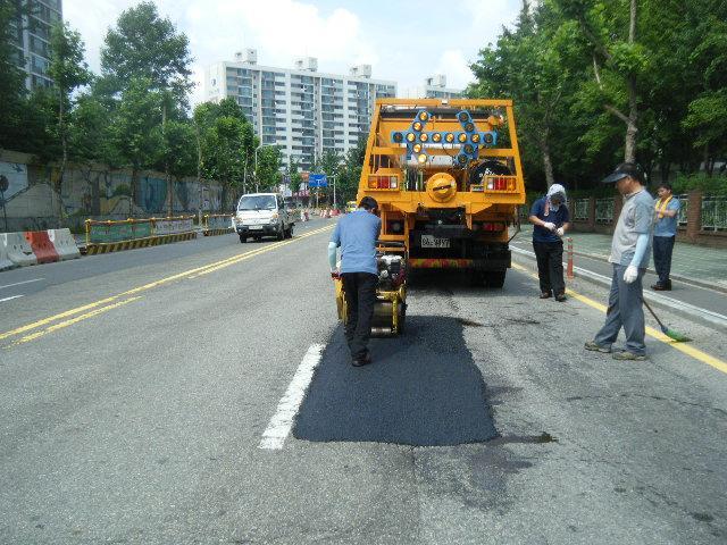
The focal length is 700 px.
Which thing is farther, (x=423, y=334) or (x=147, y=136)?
(x=147, y=136)

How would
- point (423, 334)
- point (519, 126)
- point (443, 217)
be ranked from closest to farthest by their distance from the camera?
point (423, 334)
point (443, 217)
point (519, 126)

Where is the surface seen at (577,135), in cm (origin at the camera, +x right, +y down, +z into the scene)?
(1159, -741, 3791)

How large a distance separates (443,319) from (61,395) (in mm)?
4828

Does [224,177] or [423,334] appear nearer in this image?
[423,334]

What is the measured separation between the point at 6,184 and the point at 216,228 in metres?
14.3

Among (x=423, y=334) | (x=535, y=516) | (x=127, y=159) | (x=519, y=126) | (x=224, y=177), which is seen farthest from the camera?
(x=224, y=177)

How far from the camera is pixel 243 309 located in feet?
32.7

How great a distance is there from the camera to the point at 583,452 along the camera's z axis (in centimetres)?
422

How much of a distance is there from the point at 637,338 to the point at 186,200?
51.8 metres

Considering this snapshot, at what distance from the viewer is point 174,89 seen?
6525 centimetres

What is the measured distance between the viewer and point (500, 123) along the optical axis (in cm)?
1169

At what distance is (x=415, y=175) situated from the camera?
11.5 meters

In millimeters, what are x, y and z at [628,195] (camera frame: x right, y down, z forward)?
(2567, -742, 6777)

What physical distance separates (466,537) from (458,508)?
11.9 inches

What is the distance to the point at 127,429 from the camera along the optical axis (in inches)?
183

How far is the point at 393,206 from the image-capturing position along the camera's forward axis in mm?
10961

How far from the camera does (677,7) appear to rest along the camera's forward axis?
26.9 m

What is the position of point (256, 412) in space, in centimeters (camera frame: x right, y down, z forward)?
(-77, 100, 501)

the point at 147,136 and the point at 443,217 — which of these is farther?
the point at 147,136

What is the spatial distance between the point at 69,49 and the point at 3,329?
24581 mm

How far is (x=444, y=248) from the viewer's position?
11453mm

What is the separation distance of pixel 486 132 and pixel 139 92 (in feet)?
111
